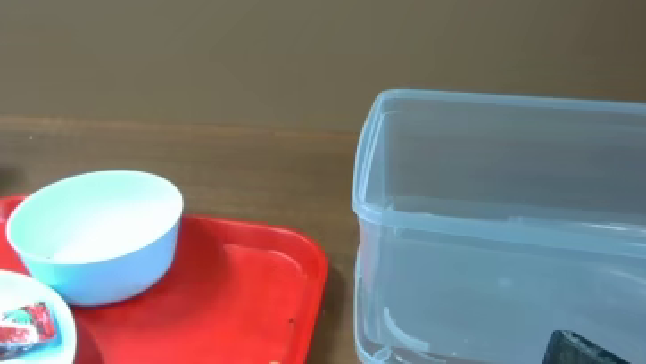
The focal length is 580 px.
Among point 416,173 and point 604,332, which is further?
point 416,173

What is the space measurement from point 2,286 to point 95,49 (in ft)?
1.119

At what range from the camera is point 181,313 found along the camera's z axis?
0.375m

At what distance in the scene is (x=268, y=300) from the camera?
388 millimetres

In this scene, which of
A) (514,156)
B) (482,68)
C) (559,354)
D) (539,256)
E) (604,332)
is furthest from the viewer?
(482,68)

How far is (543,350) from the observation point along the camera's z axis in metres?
0.331

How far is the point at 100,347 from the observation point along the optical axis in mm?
345

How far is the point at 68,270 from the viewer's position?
0.343 meters

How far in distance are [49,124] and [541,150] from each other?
0.518 meters

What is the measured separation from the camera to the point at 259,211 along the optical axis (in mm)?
488

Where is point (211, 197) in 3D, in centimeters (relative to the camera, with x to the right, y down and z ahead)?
(-9.9, 1.3, 50.6)

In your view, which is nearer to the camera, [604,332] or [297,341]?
[604,332]

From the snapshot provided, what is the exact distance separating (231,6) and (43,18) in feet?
0.715

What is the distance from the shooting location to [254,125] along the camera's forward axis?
2.102 ft

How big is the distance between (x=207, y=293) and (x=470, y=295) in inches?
6.79

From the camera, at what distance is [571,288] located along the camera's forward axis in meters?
0.298

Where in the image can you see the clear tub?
(589, 236)

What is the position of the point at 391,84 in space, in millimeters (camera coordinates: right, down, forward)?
(70, -102, 610)
